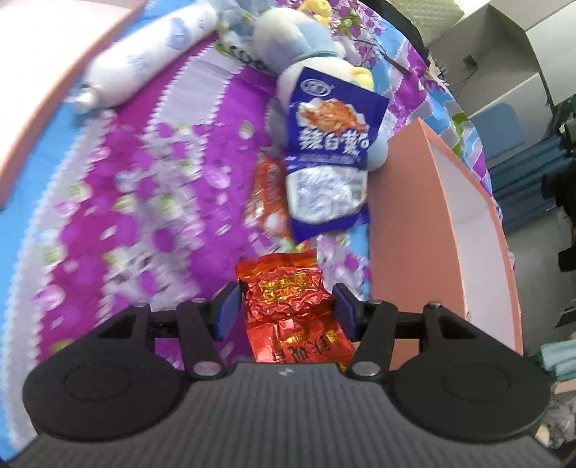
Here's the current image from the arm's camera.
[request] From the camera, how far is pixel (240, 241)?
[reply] 0.213 metres.
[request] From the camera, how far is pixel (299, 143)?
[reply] 0.263 metres.
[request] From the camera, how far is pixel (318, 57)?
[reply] 0.270 metres.
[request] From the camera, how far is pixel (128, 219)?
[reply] 0.183 metres.
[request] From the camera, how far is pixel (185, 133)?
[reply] 0.241 metres.
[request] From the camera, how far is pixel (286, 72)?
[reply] 0.276 metres.
